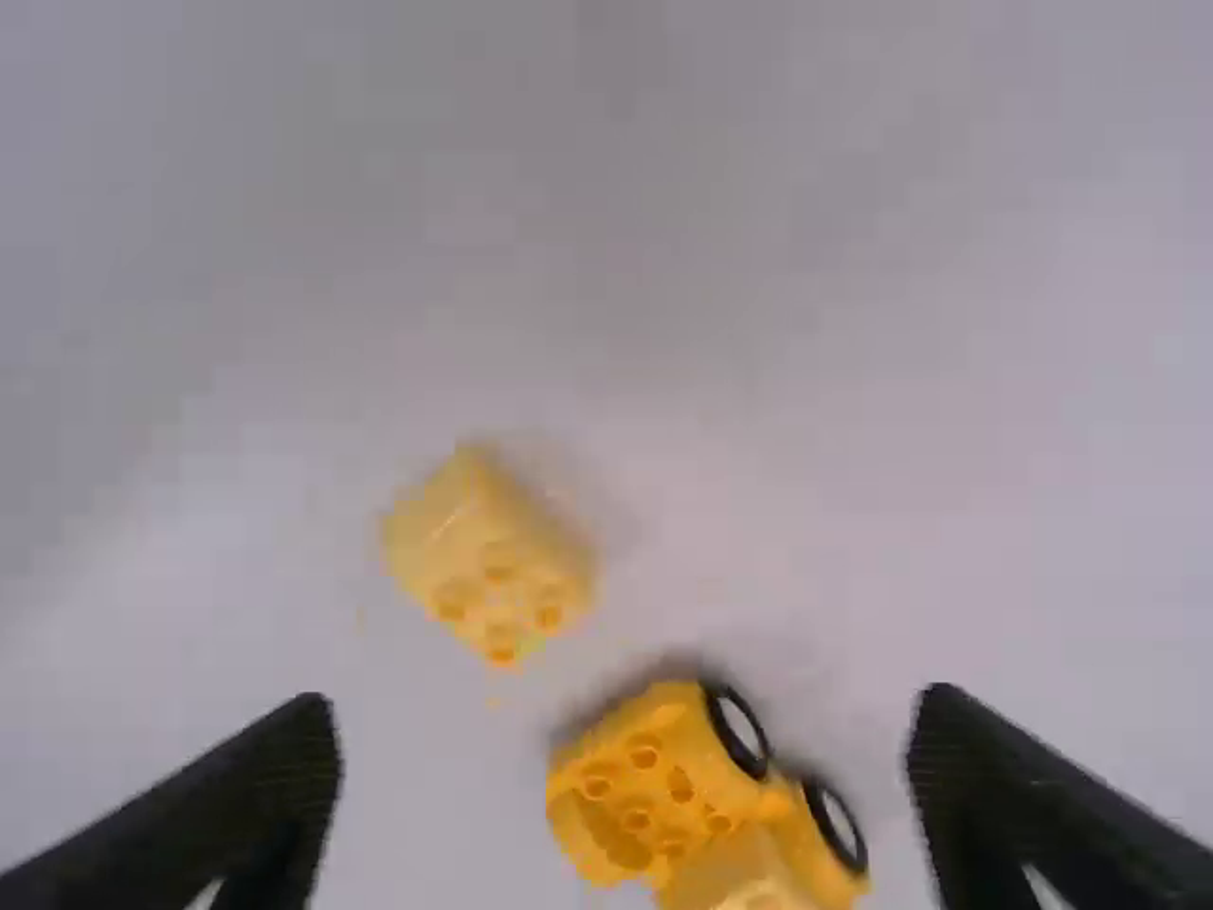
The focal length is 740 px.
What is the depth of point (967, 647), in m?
0.196
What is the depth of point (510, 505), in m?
0.170
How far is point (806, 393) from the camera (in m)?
0.168
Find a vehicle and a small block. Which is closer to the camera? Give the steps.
Vehicle: at (654, 785), depth ≈ 18.9 cm
Small block: at (491, 560), depth ≈ 16.6 cm
Depths: 16.6 < 18.9
Answer: small block
